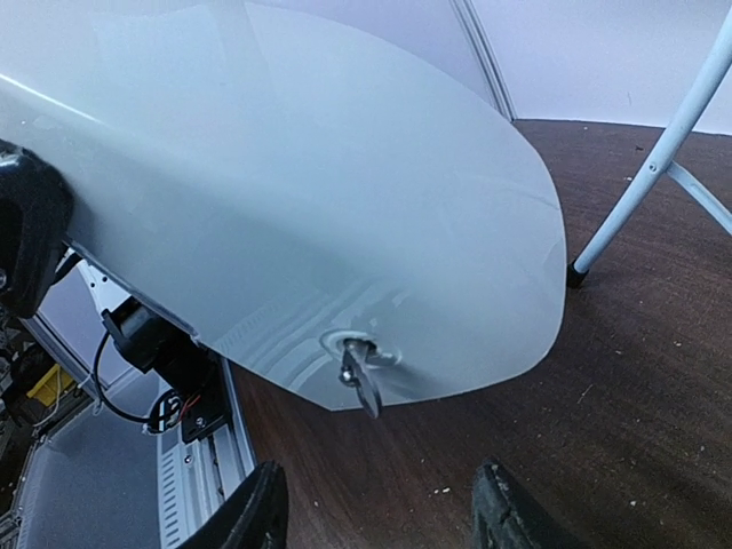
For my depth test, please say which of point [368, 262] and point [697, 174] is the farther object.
Point [697, 174].
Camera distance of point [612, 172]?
43.1 centimeters.
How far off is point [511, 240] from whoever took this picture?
8.9 centimeters.
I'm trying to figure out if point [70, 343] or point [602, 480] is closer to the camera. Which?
Point [602, 480].
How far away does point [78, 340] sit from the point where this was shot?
55.2 centimeters.
